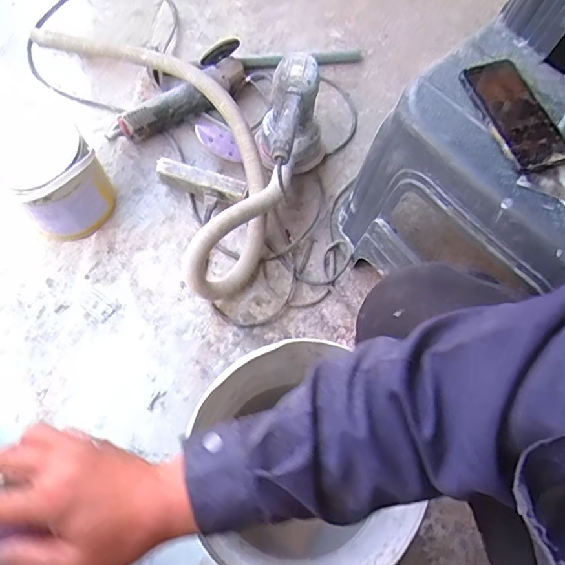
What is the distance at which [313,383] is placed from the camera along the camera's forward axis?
1.291 feet

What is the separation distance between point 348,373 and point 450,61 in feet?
1.57

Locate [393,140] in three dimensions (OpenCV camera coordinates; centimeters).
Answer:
(14.9, -19.0, 66.6)

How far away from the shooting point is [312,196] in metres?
0.94

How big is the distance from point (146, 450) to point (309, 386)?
48.0cm

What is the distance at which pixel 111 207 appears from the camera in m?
0.93

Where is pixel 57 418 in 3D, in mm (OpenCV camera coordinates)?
(-358, 216, 788)

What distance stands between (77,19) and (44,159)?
0.44m

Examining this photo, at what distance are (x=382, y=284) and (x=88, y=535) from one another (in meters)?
0.34

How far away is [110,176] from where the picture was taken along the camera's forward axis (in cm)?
97.3

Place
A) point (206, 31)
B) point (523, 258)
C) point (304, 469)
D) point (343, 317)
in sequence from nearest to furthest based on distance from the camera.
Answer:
point (304, 469) < point (523, 258) < point (343, 317) < point (206, 31)

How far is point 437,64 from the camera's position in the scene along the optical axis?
647 mm

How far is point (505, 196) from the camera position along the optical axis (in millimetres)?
572

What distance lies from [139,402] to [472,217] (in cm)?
56.7

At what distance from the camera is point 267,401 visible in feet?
2.62

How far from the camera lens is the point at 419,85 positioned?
2.093ft

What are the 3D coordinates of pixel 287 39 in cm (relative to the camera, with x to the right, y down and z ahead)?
(1.2, -55.0, 112.5)

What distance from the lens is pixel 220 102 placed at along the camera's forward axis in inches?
35.99

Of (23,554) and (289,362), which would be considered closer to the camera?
(23,554)

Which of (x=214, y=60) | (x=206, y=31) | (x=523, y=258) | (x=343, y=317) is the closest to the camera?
(x=523, y=258)

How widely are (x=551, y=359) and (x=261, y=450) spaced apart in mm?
203

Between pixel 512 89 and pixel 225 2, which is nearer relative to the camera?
pixel 512 89

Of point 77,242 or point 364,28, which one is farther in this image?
point 364,28
